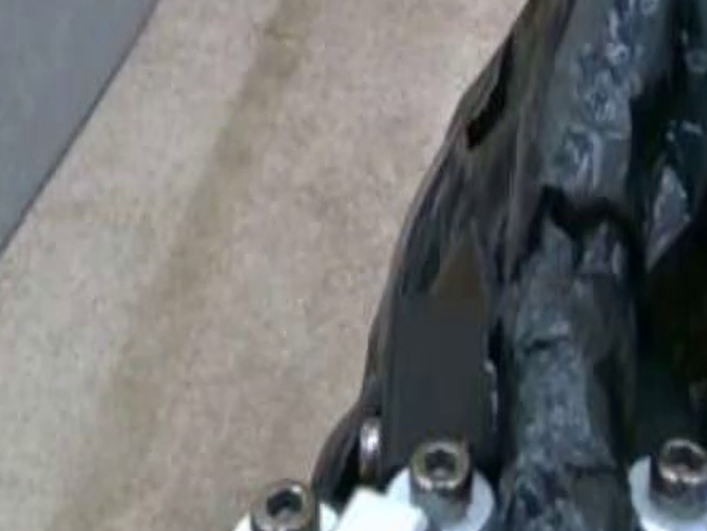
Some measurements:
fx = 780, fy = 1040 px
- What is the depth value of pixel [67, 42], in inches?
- 26.1 inches.
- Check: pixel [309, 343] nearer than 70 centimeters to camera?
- Yep.
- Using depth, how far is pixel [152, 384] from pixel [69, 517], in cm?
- 8.3 centimeters.
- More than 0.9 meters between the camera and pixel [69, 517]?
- Nope.
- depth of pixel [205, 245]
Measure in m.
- 0.607 meters.
